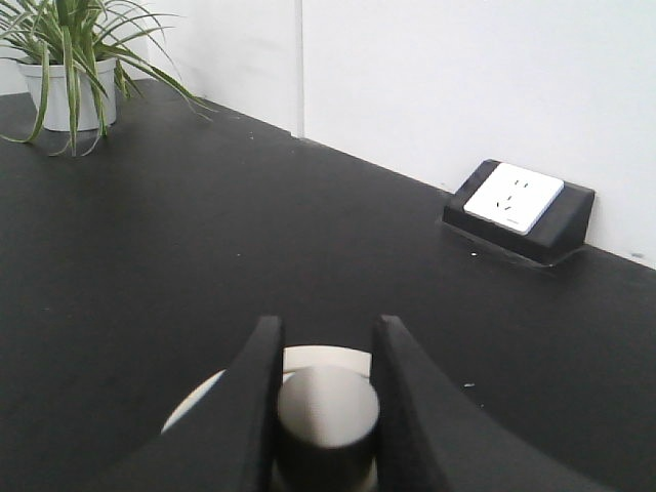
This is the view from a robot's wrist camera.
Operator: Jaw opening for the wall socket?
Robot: ~9.0 centimetres
